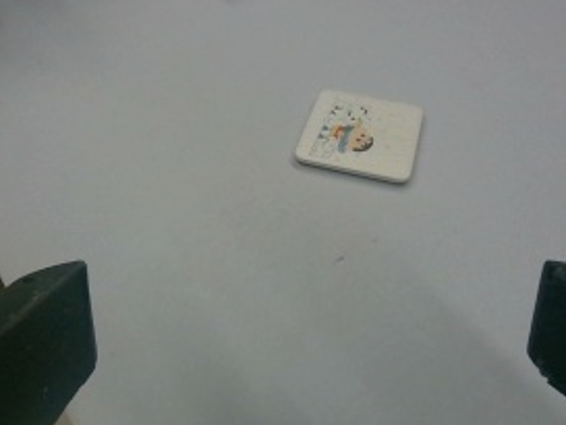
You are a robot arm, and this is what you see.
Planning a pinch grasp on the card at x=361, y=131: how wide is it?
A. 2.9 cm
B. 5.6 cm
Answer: B
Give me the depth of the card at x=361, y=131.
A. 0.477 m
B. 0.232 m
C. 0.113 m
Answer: B
